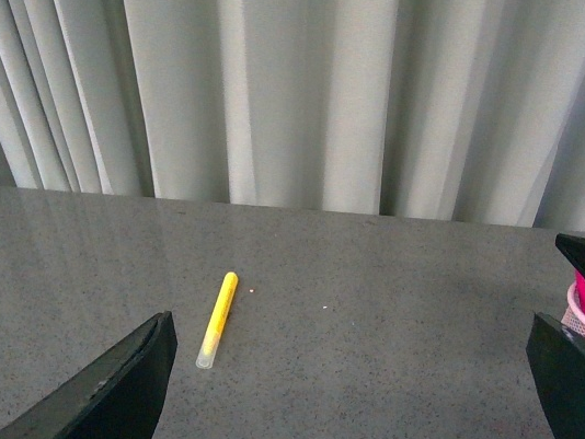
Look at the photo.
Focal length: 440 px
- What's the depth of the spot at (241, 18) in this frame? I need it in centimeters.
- Maybe 54 centimeters.
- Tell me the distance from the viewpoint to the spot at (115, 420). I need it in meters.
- 0.07 meters from the camera.
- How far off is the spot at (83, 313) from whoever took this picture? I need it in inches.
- Close to 18 inches.
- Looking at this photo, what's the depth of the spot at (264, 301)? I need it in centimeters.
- 49 centimeters or so.
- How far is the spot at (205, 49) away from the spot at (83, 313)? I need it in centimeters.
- Best guess: 38 centimeters.
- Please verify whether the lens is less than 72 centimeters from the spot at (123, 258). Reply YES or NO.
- YES.
